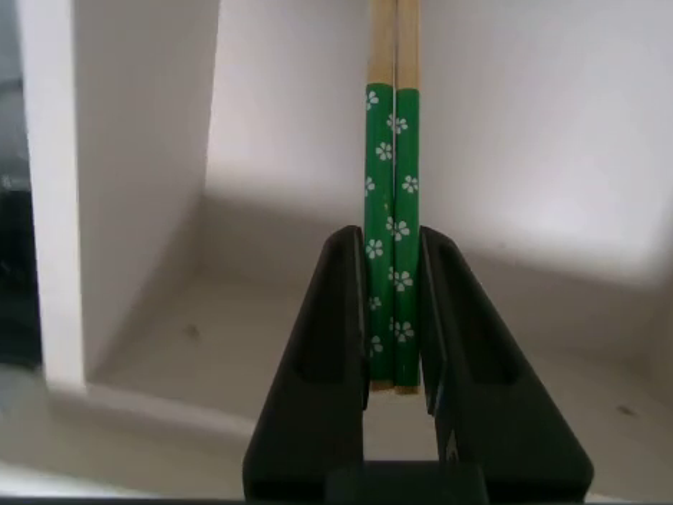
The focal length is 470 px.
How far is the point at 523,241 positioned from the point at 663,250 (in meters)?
0.091

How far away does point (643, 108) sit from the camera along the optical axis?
29.1 cm

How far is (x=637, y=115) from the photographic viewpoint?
0.962 ft

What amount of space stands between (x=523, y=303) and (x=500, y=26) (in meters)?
0.197

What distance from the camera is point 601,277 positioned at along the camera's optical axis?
0.337m

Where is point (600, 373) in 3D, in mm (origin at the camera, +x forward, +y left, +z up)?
(317, -183, -84)

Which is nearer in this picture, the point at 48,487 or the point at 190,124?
the point at 48,487

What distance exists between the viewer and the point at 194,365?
10.12 inches

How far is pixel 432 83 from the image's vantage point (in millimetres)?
298

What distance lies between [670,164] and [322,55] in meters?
0.239

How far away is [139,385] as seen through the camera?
0.237m

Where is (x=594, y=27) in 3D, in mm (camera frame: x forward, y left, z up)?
(278, -157, 137)

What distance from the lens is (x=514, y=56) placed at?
0.290 metres

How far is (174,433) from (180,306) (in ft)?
0.326

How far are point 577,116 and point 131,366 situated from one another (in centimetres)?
30.7

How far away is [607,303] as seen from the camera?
0.341 meters

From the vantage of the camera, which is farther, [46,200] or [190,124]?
[190,124]

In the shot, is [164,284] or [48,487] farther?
[164,284]

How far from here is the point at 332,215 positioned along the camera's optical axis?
33.4 centimetres

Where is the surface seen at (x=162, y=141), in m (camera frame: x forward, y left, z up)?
(0.272, 0.099, 0.064)

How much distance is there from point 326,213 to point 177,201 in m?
0.099
